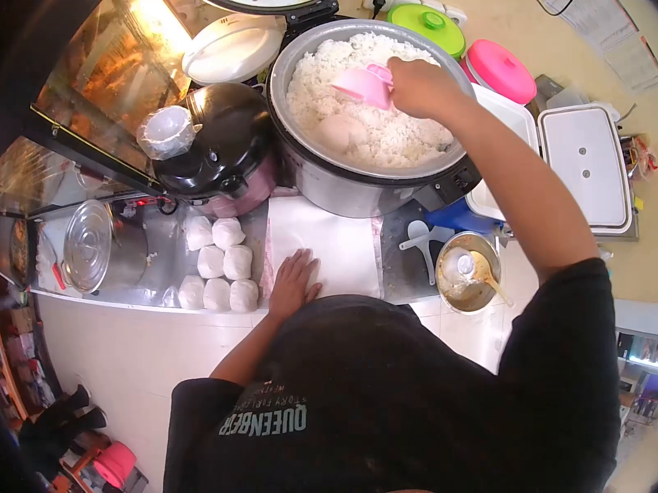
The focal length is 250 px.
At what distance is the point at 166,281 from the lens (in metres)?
0.570

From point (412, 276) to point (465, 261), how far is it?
149 mm

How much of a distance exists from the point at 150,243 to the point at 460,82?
2.743 feet

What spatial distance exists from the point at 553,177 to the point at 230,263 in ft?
1.976

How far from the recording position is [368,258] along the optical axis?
24.25 inches

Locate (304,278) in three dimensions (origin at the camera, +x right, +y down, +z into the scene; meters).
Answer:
(-0.057, 0.072, 0.573)

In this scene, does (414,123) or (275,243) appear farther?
(275,243)

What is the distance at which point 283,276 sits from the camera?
57.7cm

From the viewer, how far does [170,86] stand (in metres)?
0.435

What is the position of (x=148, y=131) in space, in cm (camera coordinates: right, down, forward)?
(-34.0, -20.9, 34.4)

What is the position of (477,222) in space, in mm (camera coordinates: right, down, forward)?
(385, -65, 576)

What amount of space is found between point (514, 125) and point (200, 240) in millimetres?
812

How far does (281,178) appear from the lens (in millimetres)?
592

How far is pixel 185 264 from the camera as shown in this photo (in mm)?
581

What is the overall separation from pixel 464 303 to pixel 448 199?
1.283ft

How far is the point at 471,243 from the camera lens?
626 mm

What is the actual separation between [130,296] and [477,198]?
90.6cm

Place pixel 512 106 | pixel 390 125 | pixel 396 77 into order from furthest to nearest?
pixel 512 106 → pixel 390 125 → pixel 396 77

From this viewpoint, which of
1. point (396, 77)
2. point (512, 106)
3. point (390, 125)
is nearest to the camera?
point (396, 77)

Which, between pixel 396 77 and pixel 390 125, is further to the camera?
pixel 390 125

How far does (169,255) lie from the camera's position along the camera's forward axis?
586 mm

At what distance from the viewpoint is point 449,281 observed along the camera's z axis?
63.5 centimetres
